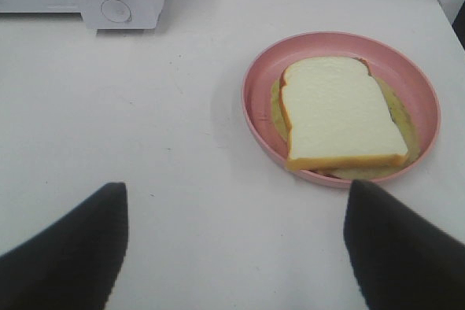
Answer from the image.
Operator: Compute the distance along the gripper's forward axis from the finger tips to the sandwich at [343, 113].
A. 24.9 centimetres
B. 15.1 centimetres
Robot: A
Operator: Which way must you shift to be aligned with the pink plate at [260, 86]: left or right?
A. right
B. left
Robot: A
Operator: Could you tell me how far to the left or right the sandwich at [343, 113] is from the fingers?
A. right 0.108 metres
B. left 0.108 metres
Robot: A
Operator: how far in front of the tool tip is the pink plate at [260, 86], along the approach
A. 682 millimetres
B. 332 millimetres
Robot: B
